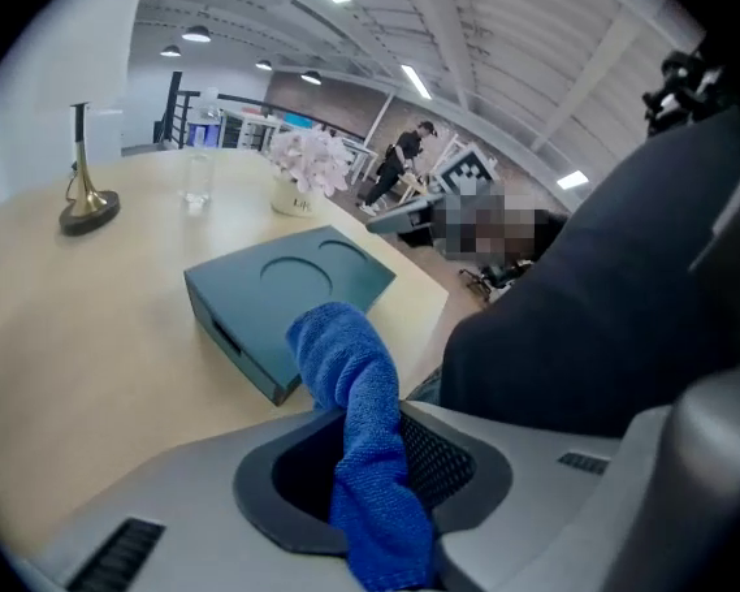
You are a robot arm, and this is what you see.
<question>I'd like the distance from the camera to the cloth at pixel (353, 368). In centimetres, please. Number only.</question>
<answer>9.9</answer>
<question>Tell me the distance from the viewpoint to the tray at pixel (291, 282). In centimetres, please. Number only.</question>
<answer>20.5</answer>
<question>Give the depth of the surface at (262, 145) relative to the camera. In centimetres, please. Number only.</question>
<answer>262.4</answer>
<question>farther from camera: the surface at (461, 202) or the surface at (193, 279)?</question>
<answer>surface at (461, 202)</answer>
